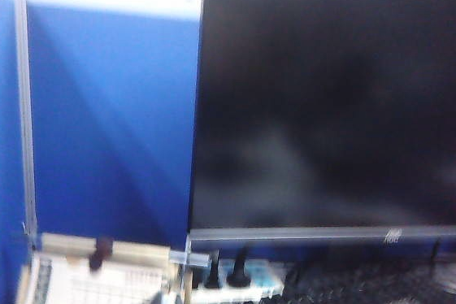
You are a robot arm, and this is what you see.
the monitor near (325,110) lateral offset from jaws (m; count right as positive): +0.165
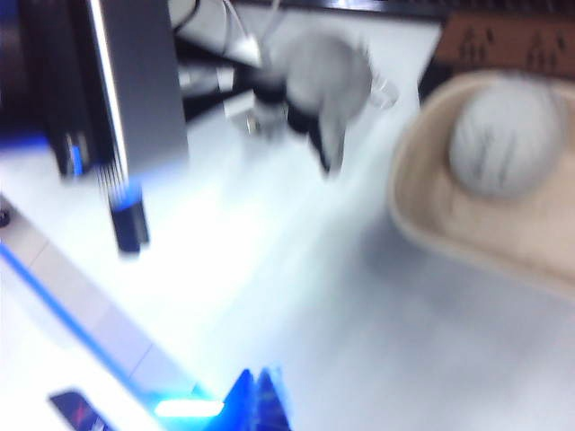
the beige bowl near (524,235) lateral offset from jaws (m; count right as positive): +0.149
